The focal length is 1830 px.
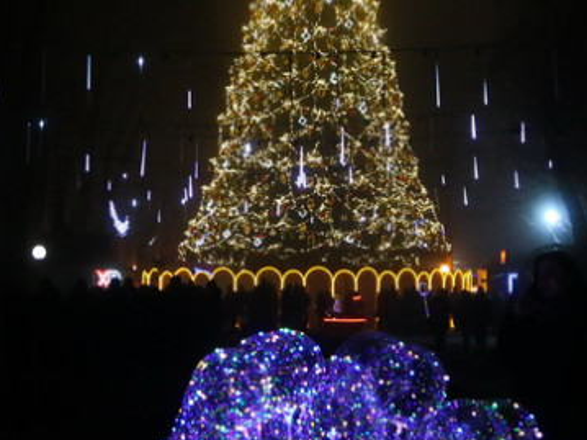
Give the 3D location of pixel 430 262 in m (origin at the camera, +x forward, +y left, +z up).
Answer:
(58.57, -4.40, -1.36)

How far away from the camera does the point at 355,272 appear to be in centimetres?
5661

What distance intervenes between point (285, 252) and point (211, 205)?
2734 millimetres

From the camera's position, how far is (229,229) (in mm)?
56443

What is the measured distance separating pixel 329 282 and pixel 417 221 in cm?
335

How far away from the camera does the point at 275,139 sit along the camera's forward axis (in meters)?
55.3

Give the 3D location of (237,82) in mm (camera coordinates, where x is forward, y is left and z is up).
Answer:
(55736, 1700, 4195)

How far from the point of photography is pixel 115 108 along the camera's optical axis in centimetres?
5913

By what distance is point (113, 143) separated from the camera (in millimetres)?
61367

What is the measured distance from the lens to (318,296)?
178ft

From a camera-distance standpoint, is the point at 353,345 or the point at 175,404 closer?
the point at 353,345

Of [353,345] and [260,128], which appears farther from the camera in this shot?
[260,128]

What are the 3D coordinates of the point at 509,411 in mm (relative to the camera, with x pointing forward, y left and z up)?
(10797, -1270, -1124)

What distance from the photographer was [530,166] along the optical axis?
75.1m

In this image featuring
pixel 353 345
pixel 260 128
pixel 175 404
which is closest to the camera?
pixel 353 345

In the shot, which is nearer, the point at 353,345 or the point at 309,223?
the point at 353,345

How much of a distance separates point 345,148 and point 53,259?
1063 cm

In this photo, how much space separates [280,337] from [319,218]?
45489 millimetres

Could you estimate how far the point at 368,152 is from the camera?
5553 cm

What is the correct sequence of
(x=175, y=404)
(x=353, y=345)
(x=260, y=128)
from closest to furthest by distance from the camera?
1. (x=353, y=345)
2. (x=175, y=404)
3. (x=260, y=128)

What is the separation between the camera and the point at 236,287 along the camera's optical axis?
186ft

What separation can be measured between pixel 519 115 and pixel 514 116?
10.7 feet

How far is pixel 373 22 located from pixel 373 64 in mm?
1378
